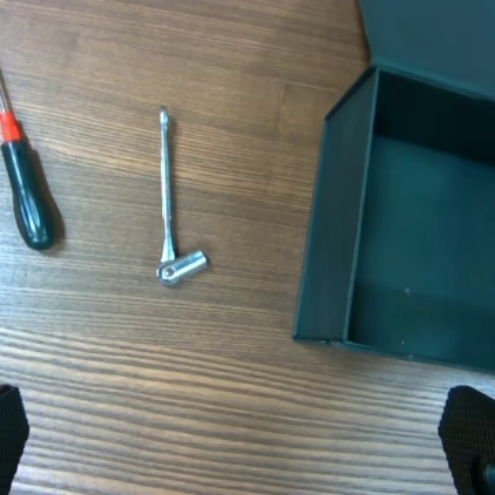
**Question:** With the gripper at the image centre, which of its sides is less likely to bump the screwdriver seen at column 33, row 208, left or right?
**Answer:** Right.

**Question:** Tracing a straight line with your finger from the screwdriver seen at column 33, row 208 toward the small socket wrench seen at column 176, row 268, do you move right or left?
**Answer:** Right.

